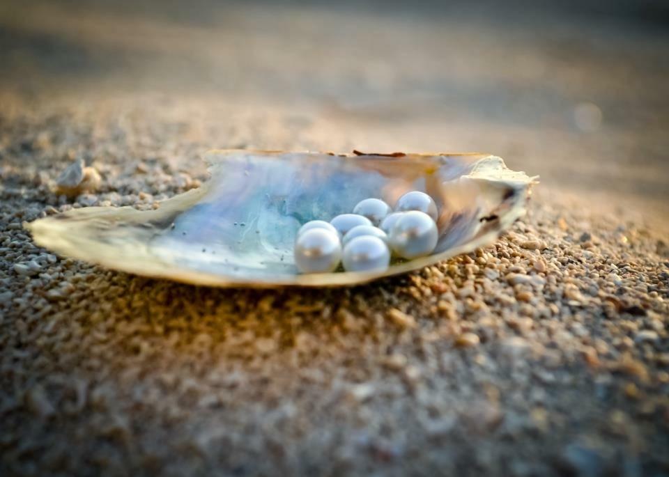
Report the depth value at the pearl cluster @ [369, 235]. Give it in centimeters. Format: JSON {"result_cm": 13.7}
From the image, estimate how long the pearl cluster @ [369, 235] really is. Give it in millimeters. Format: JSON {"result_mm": 28}
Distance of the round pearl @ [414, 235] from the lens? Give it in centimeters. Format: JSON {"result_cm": 13.6}
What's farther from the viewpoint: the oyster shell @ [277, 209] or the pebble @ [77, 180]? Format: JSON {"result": "pebble"}
